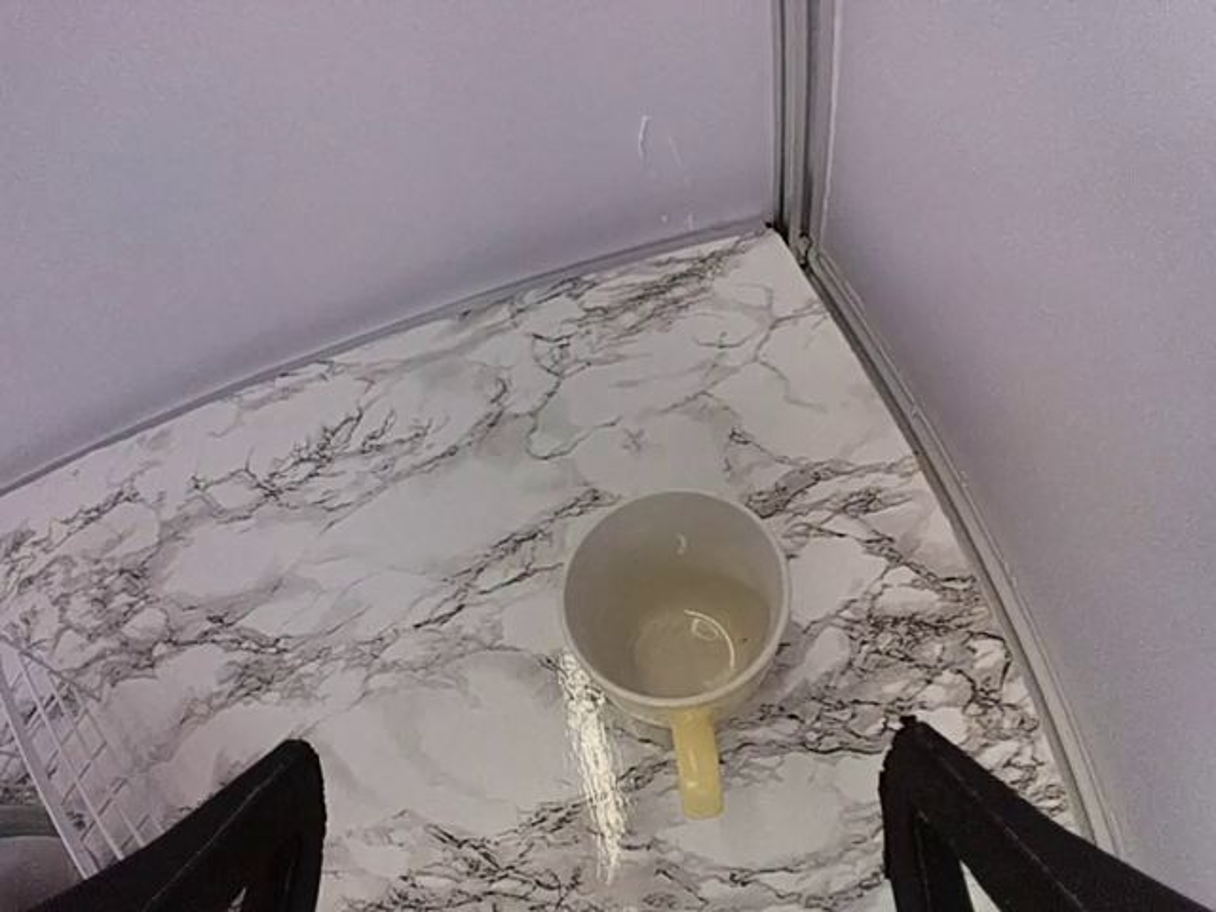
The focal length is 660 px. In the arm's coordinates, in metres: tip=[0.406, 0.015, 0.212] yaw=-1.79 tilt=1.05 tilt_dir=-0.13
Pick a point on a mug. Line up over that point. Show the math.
Mug: at (677, 580)
Spot straight below the gripper: (669, 818)
Gap right in the image ~ 0.012 m
Gap up in the image ~ 0.100 m
Image right, in the arm's axes = (cos(yaw), sin(yaw)) = (cos(-1.79), sin(-1.79)) = (-0.217, -0.976)
Image up, in the arm's axes = (-sin(yaw), cos(yaw)) = (0.976, -0.217)
Move = gap right * image right + gap up * image up = 0.012 * (-0.217, -0.976) + 0.100 * (0.976, -0.217) = (0.095, -0.033) m
New position = tip + move = (0.406, 0.015) + (0.095, -0.033) = (0.501, -0.018) m
Length of the move = sqrt(0.095**2 + (-0.033)**2) = 0.101 m
Lined up to begin with (within 0.02 m)? 0.101 >= 0.02, so no
